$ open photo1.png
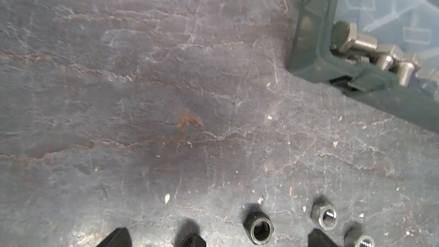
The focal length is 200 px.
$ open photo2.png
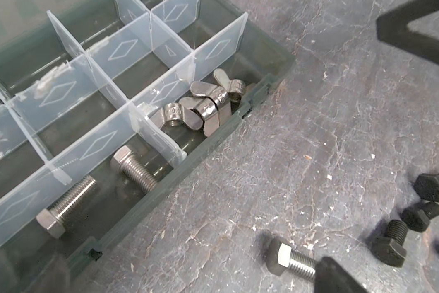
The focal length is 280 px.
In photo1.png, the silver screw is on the right.
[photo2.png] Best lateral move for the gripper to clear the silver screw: right.
